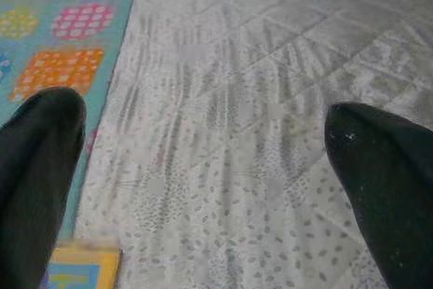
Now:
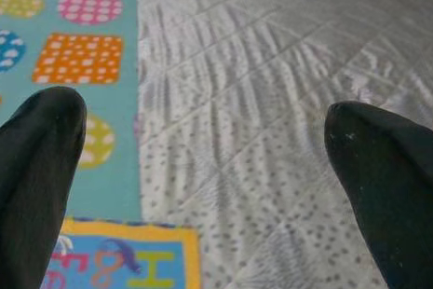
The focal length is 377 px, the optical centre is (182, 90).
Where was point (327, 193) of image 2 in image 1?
[286, 213]
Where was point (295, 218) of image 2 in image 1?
[239, 242]
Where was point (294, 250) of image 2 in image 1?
[228, 280]
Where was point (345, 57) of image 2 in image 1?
[351, 51]
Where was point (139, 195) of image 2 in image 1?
[76, 214]
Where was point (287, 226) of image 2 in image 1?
[227, 251]
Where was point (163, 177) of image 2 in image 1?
[105, 195]
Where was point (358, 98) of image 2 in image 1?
[357, 98]
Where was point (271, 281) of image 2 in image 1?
out of view
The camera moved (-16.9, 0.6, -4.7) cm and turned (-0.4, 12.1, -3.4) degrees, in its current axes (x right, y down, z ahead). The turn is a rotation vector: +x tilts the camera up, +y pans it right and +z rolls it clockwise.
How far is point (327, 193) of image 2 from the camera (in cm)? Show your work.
In image 1: (286, 213)
Lens distortion: small
Without the rotation = (286, 213) rotated by (0.4, -12.1, 3.4) degrees = (197, 210)
Shift in x = 197 − 327 = -130 px
Pixels from centre = 197 − 182 = 15 px
Depth = (focal length × move right − pixels from centre × move ahead) ÷ shift = (377 × (-16.9) − 15 × (-4.7)) ÷ (-130) = (-6371.3 − (-70.5)) ÷ (-130) = -6300.8 ÷ (-130) = 48.5 cm
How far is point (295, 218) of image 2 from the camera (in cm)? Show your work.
In image 1: (239, 242)
Lens distortion: small
Without the rotation = (239, 242) rotated by (0.4, -12.1, 3.4) degrees = (150, 239)
Shift in x = 150 − 295 = -145 px
Pixels from centre = 150 − 182 = -32 px
Depth = (focal length × move right − pixels from centre × move ahead) ÷ shift = (377 × (-16.9) − (-32) × (-4.7)) ÷ (-145) = (-6371.3 − 150.4) ÷ (-145) = -6521.7 ÷ (-145) = 45.0 cm
